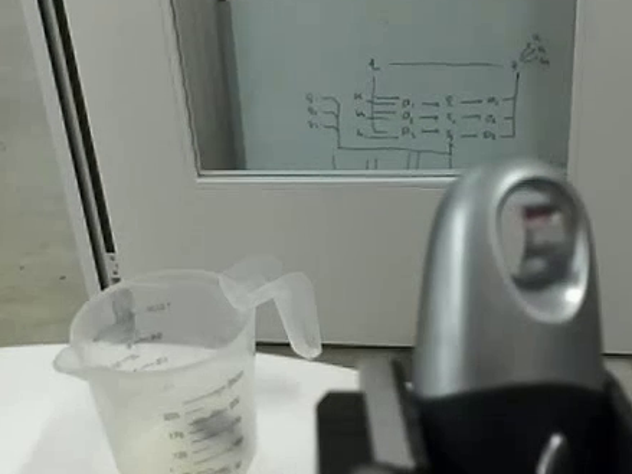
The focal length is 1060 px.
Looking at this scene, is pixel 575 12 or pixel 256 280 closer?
pixel 256 280

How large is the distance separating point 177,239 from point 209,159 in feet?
0.517

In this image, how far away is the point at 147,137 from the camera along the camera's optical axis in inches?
70.92

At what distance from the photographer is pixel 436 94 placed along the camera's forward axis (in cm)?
179.7

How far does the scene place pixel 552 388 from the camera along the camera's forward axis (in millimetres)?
150

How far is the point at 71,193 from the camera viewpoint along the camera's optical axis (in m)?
1.902

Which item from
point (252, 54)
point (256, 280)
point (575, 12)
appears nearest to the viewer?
point (256, 280)

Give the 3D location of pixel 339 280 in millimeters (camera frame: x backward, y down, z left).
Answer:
(-1870, 77, -40)

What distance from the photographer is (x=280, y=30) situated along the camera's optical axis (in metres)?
1.813

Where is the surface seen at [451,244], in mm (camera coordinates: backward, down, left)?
(-157, 1, -20)

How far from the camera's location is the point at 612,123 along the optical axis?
1.647 m

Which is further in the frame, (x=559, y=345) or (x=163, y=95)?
(x=163, y=95)

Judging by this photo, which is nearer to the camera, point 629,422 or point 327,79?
point 629,422

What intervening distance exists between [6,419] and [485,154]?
1.352 metres

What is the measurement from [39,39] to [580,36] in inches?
34.12

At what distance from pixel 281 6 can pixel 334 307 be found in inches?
20.82

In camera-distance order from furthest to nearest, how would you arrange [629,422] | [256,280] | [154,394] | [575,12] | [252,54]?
1. [252,54]
2. [575,12]
3. [256,280]
4. [154,394]
5. [629,422]

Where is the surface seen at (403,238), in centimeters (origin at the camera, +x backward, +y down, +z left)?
(-180.5, 0.4, -14.8)

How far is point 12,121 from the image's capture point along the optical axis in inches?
120.94

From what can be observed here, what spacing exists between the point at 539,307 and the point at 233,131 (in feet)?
5.841

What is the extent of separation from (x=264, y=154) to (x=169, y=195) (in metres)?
0.192

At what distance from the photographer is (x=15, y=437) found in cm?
56.4

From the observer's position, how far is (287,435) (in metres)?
0.544
